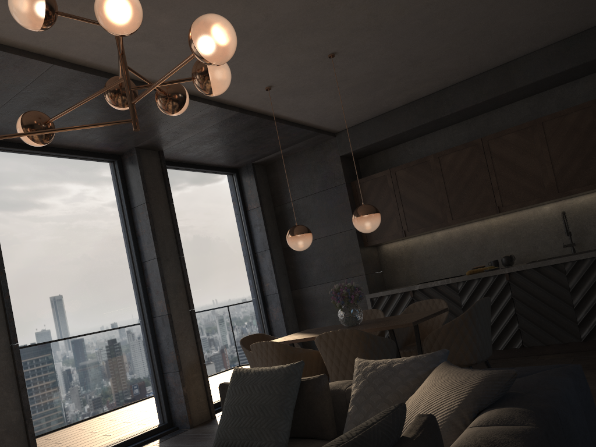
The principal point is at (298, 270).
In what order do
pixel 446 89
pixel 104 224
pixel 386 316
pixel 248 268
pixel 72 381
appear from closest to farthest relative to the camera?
1. pixel 72 381
2. pixel 104 224
3. pixel 446 89
4. pixel 386 316
5. pixel 248 268

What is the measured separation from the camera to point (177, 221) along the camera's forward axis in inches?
241

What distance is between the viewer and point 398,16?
3927mm

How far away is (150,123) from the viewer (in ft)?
16.0

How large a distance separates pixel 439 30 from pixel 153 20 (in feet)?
7.80

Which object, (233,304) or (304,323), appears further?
(304,323)

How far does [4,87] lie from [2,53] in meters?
0.48

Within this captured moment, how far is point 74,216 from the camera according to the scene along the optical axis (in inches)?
198

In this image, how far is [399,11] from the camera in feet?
12.7

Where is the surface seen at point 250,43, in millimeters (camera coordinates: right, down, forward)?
(-357, -1713, 3873)

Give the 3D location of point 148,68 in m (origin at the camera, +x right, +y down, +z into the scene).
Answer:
(-1.15, -1.55, 3.94)

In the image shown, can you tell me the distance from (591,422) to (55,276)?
4389 millimetres

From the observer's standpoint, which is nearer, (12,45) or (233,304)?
(12,45)

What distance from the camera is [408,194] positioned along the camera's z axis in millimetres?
6248

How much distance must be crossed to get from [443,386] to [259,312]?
5.04 meters

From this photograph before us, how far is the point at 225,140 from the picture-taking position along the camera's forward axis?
5.83 meters

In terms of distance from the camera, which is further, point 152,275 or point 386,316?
point 386,316

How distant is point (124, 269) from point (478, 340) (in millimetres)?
3588

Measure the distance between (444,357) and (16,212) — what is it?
3.97m

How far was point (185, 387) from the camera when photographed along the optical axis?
5387mm

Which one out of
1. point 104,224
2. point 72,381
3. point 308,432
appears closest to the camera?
point 308,432

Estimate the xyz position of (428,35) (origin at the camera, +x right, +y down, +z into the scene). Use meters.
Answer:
(1.11, -2.00, 4.37)

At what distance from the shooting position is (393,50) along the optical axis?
14.8 ft
